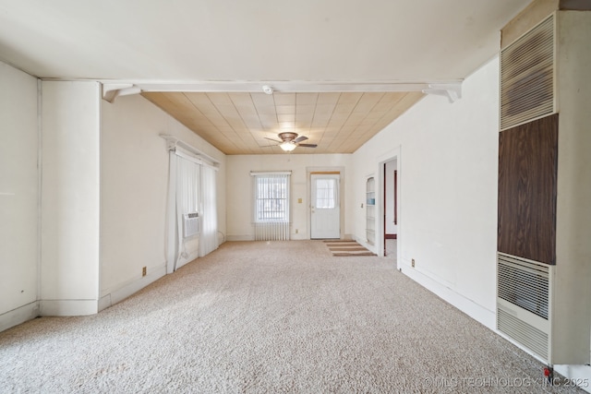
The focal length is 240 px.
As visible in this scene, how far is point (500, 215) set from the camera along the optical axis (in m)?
1.81

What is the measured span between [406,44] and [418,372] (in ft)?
8.02

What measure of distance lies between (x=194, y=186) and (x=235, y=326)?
3238 mm

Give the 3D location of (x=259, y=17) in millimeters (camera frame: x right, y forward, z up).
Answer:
(-246, 1642, 1244)

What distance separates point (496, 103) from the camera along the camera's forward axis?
2.12 meters

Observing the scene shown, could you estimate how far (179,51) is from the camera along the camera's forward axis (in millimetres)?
2037

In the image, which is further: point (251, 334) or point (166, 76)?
point (166, 76)

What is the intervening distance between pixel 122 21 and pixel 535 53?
280cm

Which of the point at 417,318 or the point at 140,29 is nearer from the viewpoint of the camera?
the point at 140,29

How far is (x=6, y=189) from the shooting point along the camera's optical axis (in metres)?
2.19

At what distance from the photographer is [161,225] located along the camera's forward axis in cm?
362

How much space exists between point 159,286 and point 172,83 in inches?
102

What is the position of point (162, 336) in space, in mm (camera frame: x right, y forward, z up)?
(-1139, 2043, -1199)

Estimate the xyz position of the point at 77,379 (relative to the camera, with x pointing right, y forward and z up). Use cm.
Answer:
(-142, 155, -119)

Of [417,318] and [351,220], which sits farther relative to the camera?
[351,220]

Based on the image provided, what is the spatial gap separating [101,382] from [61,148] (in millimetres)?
2296

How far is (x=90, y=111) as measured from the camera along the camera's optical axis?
2527 millimetres

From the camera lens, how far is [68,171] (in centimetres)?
249

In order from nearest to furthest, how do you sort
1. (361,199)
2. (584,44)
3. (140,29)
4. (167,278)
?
(584,44) → (140,29) → (167,278) → (361,199)

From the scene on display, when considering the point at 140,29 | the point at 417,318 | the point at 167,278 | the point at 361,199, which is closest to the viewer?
the point at 140,29

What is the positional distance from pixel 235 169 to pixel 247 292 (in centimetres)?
469

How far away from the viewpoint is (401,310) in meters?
2.52

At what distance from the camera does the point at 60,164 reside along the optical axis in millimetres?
2480
